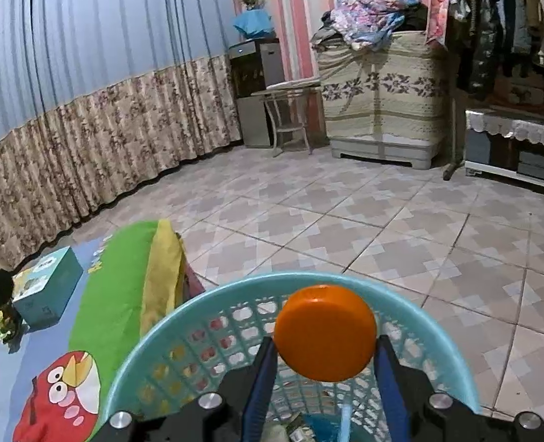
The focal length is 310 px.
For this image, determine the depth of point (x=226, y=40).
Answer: Roughly 2.68 m.
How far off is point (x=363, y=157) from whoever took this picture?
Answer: Roughly 2.03 m.
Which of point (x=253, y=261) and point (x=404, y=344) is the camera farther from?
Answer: Point (x=253, y=261).
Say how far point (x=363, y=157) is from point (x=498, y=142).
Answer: Roughly 0.92 m.
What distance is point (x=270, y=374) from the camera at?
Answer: Roughly 0.10 m.
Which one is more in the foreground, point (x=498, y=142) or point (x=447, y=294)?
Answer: Point (x=447, y=294).
